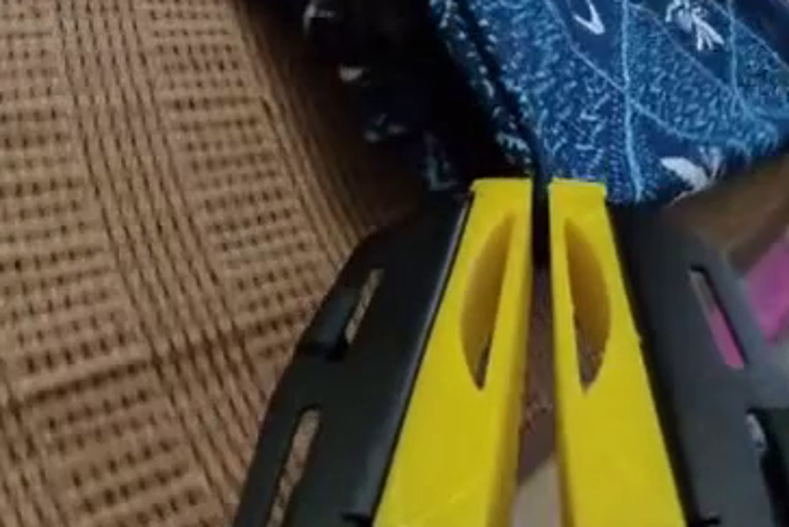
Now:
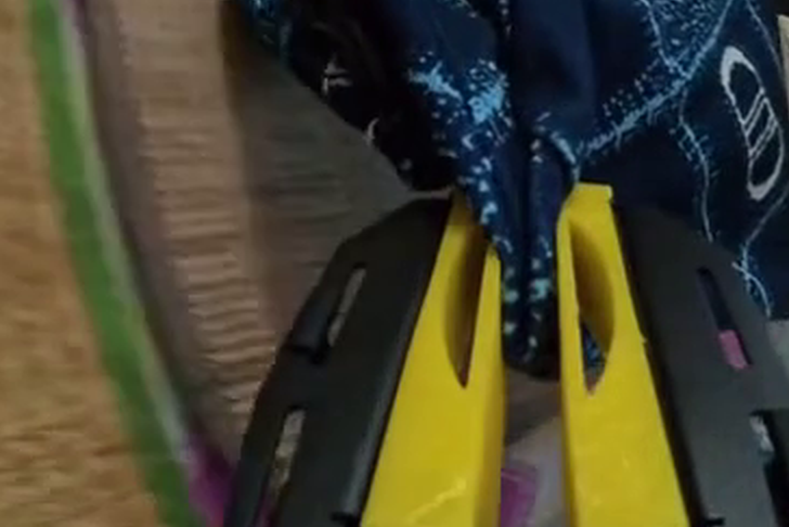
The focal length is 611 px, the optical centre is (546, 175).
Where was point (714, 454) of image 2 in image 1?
on the gripper
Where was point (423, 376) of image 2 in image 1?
moved
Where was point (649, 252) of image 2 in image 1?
on the gripper
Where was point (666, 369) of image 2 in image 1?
on the gripper
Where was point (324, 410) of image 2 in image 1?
on the gripper
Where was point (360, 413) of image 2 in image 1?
on the gripper
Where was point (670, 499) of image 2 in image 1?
on the gripper
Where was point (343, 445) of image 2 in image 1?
on the gripper
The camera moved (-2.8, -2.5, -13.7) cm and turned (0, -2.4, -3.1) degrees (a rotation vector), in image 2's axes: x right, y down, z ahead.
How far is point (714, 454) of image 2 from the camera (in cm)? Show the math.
Same point in image 1: it moves with the camera, so can't triangulate
Estimated depth ≈ 7.0 cm
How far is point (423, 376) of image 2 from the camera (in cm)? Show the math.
Same point in image 1: it moved, so can't triangulate
Estimated depth ≈ 8.0 cm
